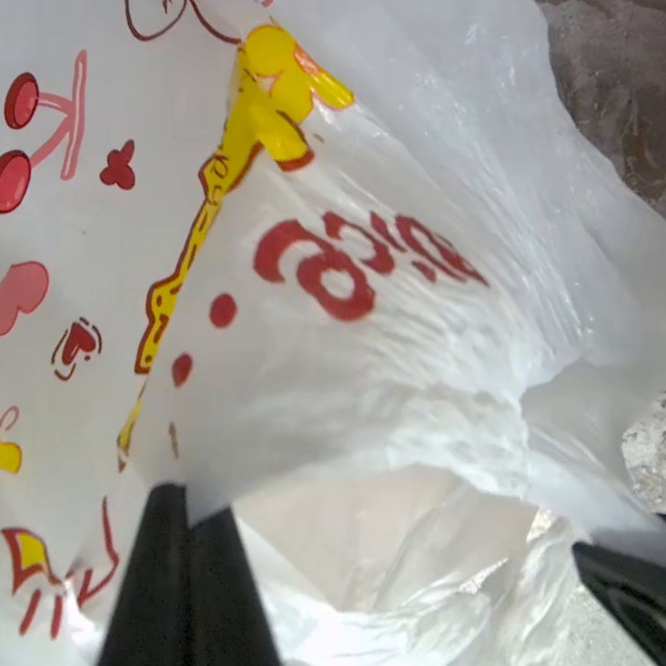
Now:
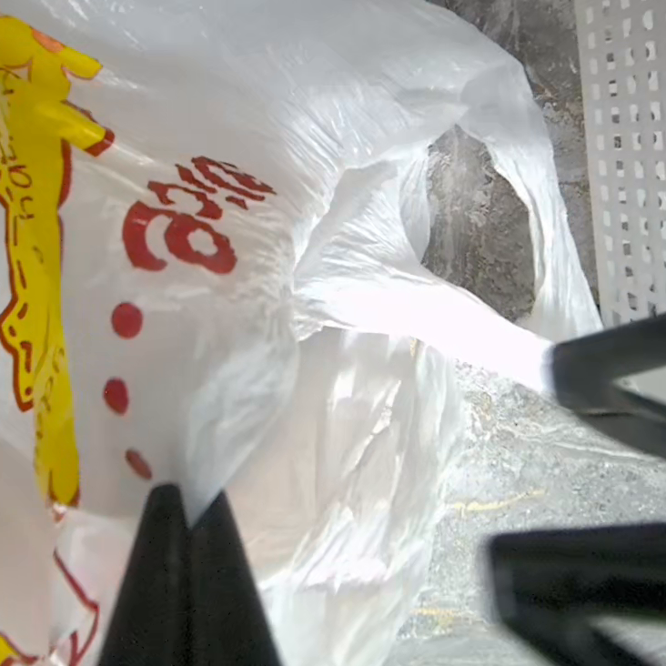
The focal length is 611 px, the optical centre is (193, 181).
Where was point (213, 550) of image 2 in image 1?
on the gripper
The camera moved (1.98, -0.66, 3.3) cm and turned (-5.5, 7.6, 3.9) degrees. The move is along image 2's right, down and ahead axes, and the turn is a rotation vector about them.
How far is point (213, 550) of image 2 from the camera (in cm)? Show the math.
Same point in image 1: it moves with the camera, so can't triangulate
Depth by eye ≈ 7.8 cm
